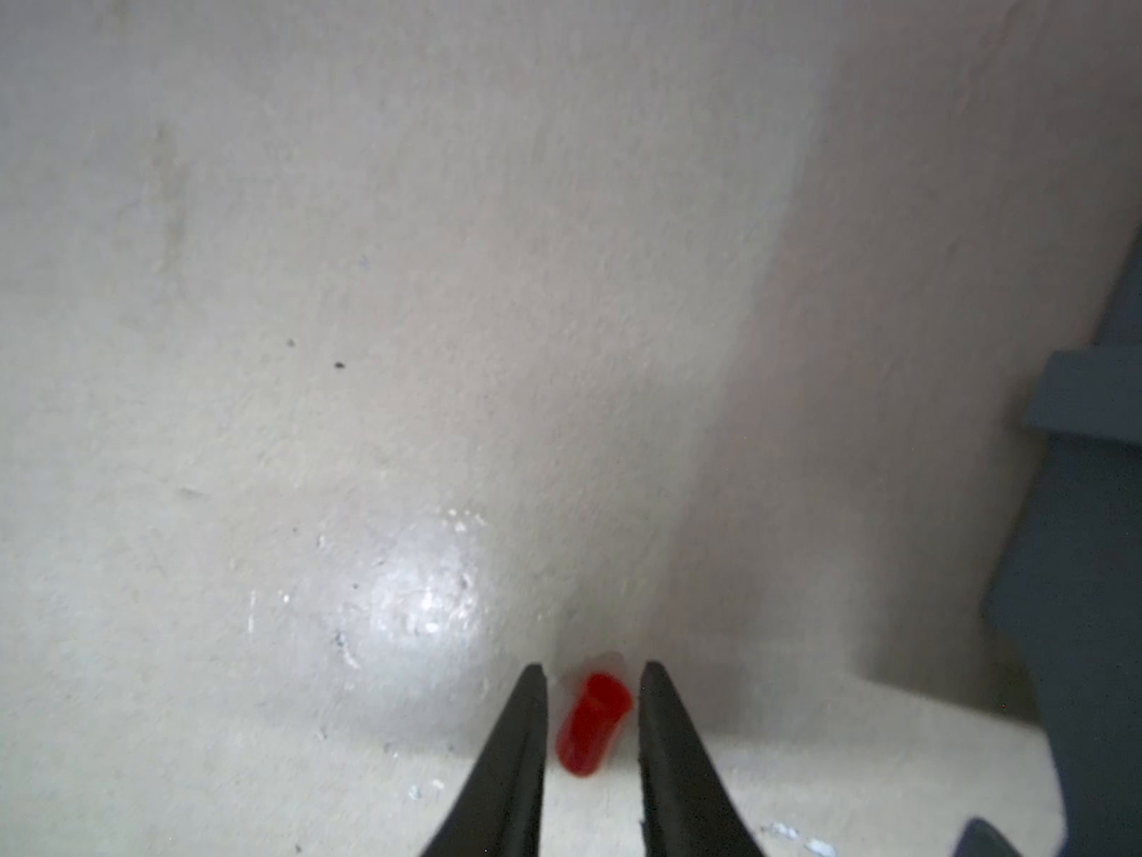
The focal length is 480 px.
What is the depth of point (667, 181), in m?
0.095
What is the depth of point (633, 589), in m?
0.106
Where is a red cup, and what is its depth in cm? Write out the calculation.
Position in the image: (585, 739)
Edge pixels: (569, 771), (616, 678)
Span in the image = sqrt((616 - 569)**2 + (771 - 678)**2) = 104 px
True span ~ 2.2 cm
Depth = focal length * true span / span in the image = 480 * 2.2 / 104 = 10.2 cm
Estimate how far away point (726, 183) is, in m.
0.095
